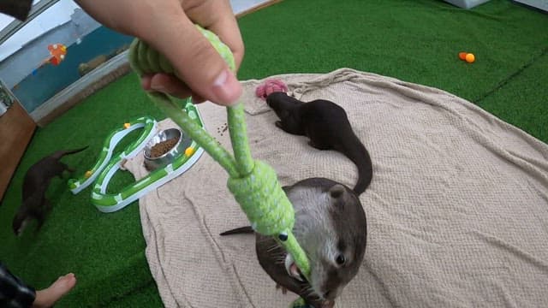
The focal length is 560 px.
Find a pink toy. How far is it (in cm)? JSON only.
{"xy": [270, 88], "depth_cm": 171.5}
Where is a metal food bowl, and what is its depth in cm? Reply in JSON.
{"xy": [169, 152], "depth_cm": 157.9}
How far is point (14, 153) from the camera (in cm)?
201.3
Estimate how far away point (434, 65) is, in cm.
169.4
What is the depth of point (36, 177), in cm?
163.6
